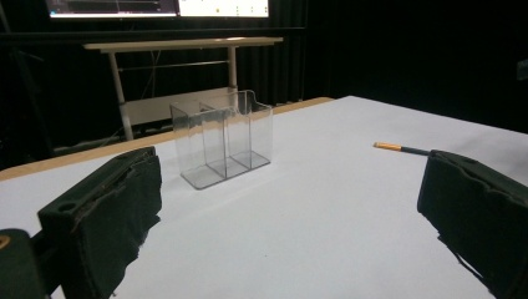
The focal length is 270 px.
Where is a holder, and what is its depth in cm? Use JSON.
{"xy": [222, 125], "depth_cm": 33.4}
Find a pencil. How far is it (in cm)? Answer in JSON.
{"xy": [384, 146], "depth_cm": 46.5}
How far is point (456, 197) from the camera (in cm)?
7.5
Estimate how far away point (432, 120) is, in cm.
60.5
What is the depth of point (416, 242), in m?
0.265
